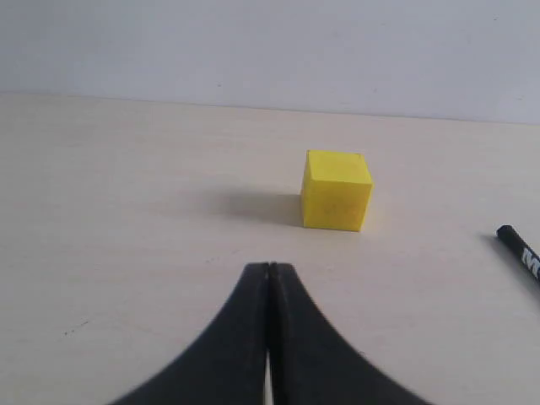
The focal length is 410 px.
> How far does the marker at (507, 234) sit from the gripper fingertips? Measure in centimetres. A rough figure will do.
40 cm.
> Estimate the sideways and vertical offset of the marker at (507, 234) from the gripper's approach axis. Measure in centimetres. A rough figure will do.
Right by 24 cm, down by 13 cm.
